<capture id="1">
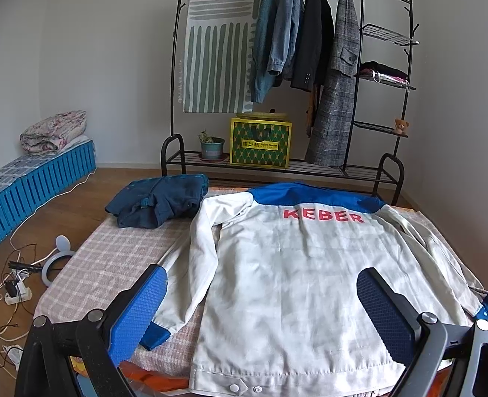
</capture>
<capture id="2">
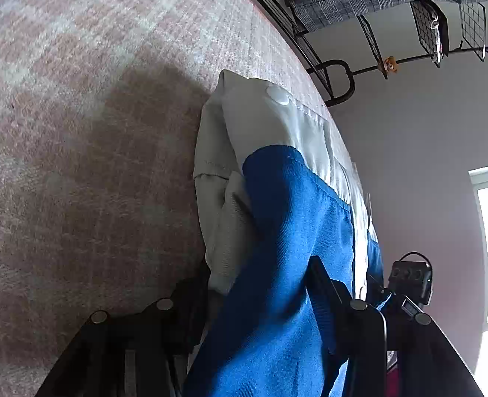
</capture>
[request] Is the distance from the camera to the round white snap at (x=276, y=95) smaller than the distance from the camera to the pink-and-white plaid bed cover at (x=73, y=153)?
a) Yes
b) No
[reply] b) No
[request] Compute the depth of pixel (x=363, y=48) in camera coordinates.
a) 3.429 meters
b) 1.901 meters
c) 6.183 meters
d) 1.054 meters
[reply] d) 1.054 meters
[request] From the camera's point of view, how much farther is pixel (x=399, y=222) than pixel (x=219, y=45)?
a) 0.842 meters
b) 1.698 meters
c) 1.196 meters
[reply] a) 0.842 meters
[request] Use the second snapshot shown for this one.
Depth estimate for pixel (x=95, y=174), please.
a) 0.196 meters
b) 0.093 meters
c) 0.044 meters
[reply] b) 0.093 meters
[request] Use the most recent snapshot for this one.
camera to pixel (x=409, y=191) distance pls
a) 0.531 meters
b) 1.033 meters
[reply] b) 1.033 meters
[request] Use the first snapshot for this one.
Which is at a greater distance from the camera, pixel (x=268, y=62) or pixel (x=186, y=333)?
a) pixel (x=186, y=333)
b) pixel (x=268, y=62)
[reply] b) pixel (x=268, y=62)
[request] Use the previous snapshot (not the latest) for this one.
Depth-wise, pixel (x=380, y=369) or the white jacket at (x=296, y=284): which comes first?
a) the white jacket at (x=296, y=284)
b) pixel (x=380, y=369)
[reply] b) pixel (x=380, y=369)
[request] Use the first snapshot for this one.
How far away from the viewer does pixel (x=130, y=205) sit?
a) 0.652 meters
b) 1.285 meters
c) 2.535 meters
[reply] a) 0.652 meters
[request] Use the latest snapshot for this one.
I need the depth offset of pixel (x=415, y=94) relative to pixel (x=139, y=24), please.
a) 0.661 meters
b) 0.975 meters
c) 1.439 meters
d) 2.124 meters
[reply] b) 0.975 meters
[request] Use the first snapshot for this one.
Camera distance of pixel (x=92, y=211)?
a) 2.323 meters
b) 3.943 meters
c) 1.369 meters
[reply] c) 1.369 meters
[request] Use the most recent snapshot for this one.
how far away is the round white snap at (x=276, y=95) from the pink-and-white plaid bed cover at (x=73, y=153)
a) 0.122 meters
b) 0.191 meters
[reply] a) 0.122 meters
